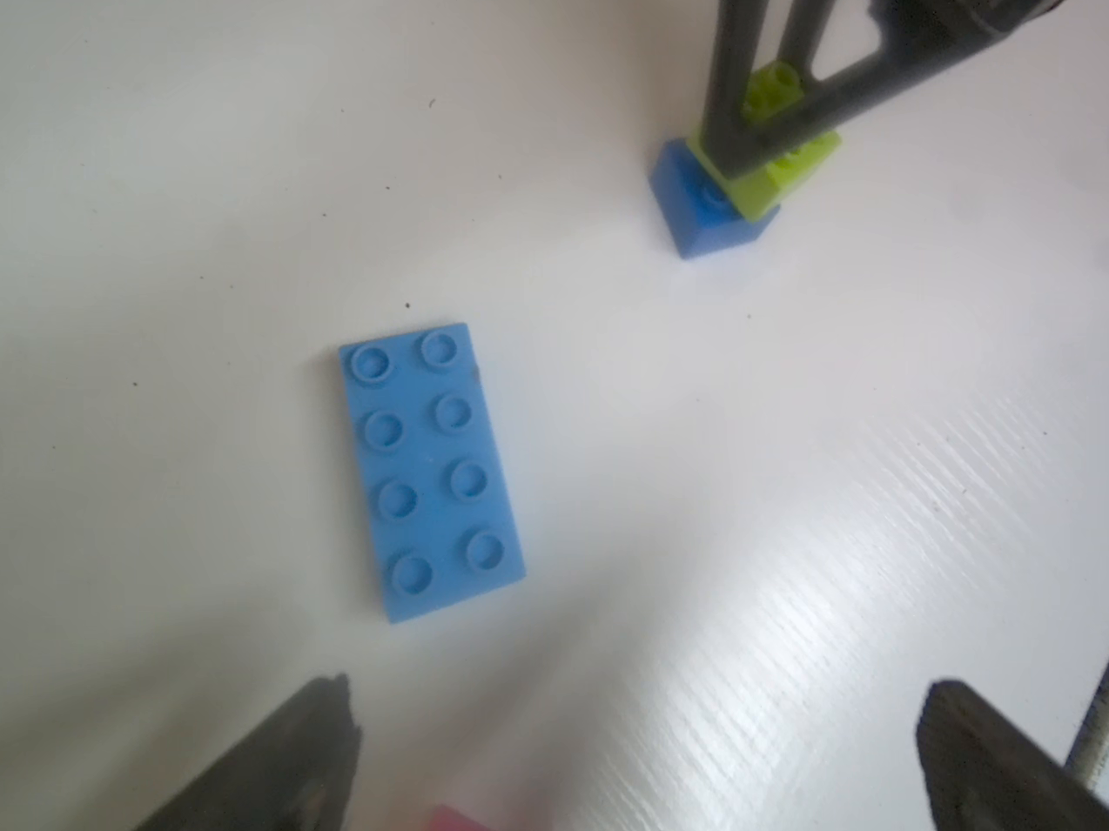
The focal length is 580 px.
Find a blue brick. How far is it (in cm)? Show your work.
Location: (434, 492)
Opposite edges: (400, 335), (457, 601)
Size in the image = √((457 − 400)² + (601 − 335)²) = 272 px
Actual size ≈ 6.2 cm
Distance from the camera = focal length × actual size / size in the image = 580 × 6.2 / 272 = 13.2 cm
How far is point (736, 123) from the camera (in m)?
0.161
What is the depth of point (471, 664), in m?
0.147
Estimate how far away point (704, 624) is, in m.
0.164
